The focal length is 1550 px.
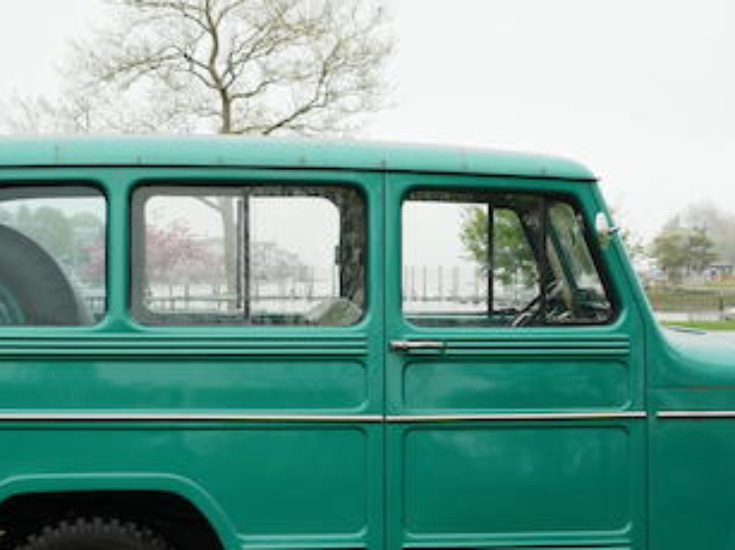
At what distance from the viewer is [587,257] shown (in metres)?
6.10

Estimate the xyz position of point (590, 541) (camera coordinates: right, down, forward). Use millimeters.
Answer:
(870, 1042, 5969)

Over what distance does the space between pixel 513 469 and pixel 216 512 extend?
115 centimetres

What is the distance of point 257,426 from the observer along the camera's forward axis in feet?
19.2

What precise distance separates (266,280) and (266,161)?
1.51 feet

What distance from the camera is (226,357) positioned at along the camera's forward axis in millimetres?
5884

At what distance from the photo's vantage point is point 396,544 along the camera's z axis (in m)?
5.88

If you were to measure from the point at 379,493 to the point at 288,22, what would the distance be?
37.5 metres

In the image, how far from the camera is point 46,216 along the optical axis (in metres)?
6.02

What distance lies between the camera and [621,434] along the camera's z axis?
6003mm

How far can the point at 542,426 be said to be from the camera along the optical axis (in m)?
5.95

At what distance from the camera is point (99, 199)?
6025mm

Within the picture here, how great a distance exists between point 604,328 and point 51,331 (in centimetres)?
213

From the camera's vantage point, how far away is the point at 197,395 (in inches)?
231

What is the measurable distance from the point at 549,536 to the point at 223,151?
1953mm

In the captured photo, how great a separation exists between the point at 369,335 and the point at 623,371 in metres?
1.01

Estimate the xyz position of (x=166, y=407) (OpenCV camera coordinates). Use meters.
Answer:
(-0.76, 0.50, 5.85)

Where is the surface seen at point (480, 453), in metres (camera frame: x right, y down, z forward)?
(0.43, 0.69, 5.92)
